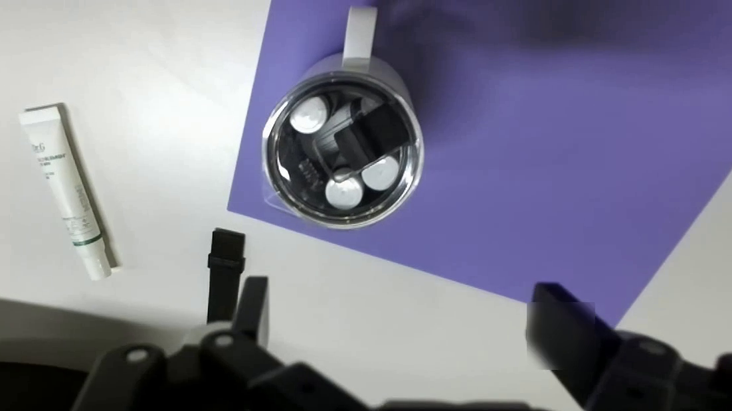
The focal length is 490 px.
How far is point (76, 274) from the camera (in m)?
0.443
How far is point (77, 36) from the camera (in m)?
0.345
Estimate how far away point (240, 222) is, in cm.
39.7
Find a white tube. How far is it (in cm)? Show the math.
Location: (66, 193)
Endpoints: (37, 109), (96, 279)
Size in the image = √((96 − 37)² + (279 − 109)²) = 180 px
True size ≈ 14.3 cm
Distance from the camera = focal length × true size ÷ size in the image = 490 × 14.3 ÷ 180 = 38.9 cm
